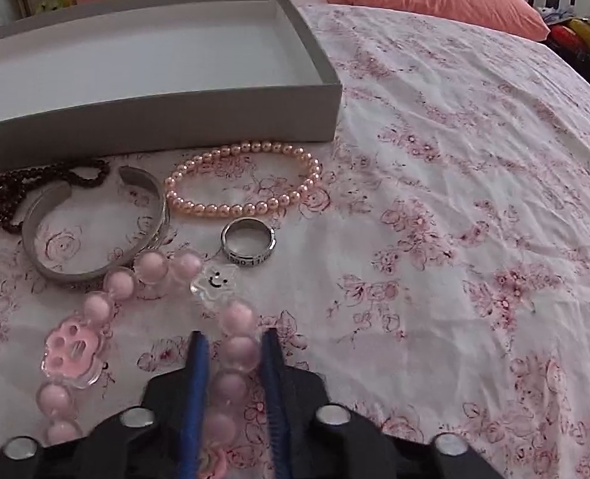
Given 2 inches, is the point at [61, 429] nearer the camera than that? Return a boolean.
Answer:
false
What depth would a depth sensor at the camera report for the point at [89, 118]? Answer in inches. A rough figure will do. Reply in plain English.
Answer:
The depth of the point at [89, 118] is 6 inches.
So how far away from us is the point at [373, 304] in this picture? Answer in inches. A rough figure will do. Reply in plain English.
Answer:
Looking through the camera, the point at [373, 304] is about 6 inches away.
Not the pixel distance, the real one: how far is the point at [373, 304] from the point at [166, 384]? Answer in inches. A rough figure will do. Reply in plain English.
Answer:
The distance from the point at [373, 304] to the point at [166, 384] is 3 inches.
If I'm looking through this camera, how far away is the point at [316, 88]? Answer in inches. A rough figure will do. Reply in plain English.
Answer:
The point at [316, 88] appears at a camera distance of 7 inches.
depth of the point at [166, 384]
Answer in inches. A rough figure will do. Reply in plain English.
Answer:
From the viewpoint of this photo, the point at [166, 384] is 3 inches away.
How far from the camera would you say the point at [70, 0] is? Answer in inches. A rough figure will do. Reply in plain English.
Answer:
The camera is separated from the point at [70, 0] by 57 inches.
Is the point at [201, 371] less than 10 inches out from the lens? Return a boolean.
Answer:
true
